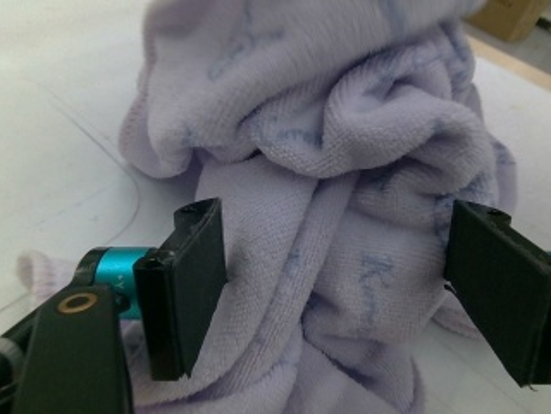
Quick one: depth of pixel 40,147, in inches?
Approx. 6.9 inches.
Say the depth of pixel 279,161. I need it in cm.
Approx. 9.7 centimeters.
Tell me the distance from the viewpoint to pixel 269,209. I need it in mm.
Approx. 98 millimeters.
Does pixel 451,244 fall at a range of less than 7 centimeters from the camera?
No.
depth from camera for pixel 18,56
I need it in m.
Approx. 0.220 meters.
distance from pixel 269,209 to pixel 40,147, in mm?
Approx. 134 millimeters.
